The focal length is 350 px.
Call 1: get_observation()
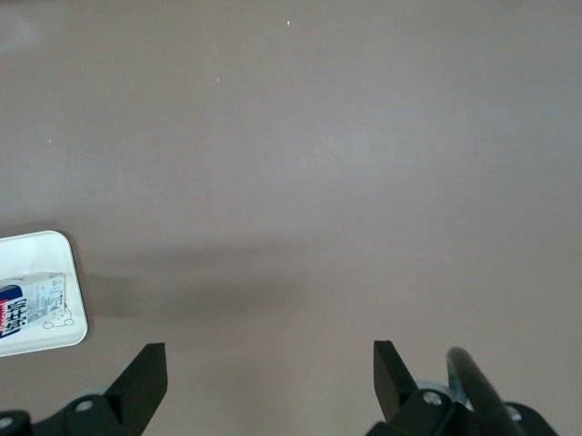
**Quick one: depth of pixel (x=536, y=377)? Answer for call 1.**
approx. 65.6 cm

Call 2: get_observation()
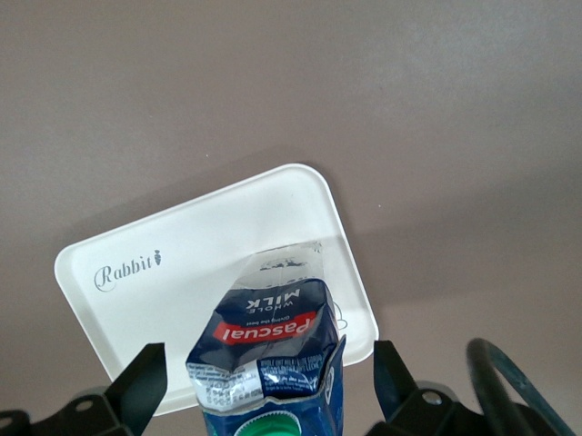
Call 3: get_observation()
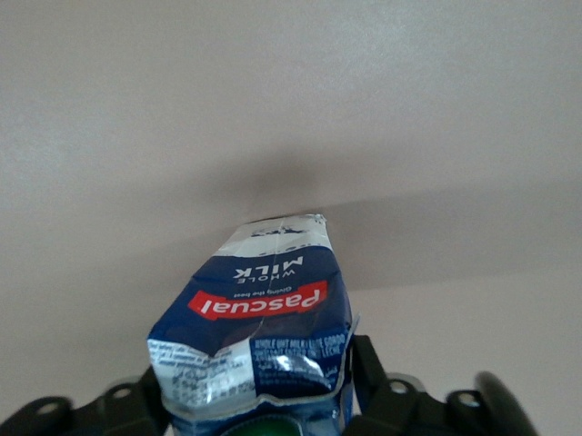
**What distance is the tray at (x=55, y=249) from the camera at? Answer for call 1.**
approx. 64.1 cm

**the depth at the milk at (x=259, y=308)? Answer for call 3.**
approx. 12.9 cm

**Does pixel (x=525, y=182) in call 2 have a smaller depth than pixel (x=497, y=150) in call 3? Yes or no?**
no

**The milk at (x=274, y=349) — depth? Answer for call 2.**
approx. 16.5 cm

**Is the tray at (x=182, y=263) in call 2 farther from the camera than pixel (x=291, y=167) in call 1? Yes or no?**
no

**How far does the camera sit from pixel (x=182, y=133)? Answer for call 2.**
approx. 33.4 cm

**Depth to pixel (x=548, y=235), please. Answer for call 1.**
approx. 63.0 cm

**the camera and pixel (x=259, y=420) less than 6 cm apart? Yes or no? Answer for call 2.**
no

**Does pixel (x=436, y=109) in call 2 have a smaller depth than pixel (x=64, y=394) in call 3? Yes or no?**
yes

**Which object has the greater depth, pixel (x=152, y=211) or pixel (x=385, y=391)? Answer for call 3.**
pixel (x=152, y=211)

